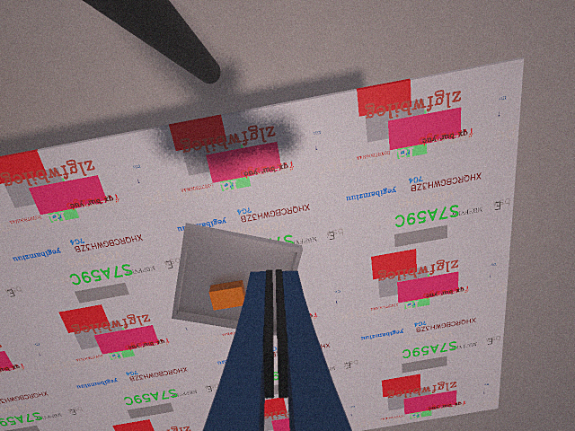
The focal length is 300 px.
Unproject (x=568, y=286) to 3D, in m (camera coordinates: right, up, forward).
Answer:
(1.424, -0.364, 1.586)

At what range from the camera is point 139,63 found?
3.627 feet

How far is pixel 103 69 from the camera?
1.100 meters

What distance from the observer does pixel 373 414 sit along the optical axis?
1.569ft

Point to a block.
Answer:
[227,294]

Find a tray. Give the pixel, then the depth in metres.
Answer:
[225, 265], 0.375 metres

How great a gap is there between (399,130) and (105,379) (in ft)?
1.714

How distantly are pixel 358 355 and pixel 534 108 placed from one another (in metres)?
1.414

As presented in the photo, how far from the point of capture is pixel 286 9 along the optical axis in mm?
1098

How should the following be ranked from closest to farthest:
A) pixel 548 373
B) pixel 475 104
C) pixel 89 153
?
pixel 89 153 < pixel 475 104 < pixel 548 373

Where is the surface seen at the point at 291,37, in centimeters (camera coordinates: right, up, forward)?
(1.0, 68.0, 112.7)

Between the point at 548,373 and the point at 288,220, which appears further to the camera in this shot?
the point at 548,373

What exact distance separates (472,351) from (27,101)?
1.592m

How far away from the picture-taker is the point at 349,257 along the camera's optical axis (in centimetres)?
38.9

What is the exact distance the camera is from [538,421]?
187.8 centimetres

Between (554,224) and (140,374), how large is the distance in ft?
5.964

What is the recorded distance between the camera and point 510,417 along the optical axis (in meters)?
1.849

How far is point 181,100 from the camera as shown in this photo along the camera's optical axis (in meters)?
1.158
